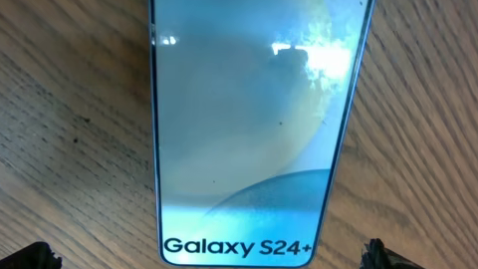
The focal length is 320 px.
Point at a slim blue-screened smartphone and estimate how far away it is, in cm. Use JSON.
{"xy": [259, 27], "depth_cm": 10.9}
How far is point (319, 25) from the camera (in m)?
0.109
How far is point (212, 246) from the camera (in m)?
0.151
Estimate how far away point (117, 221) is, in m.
0.156
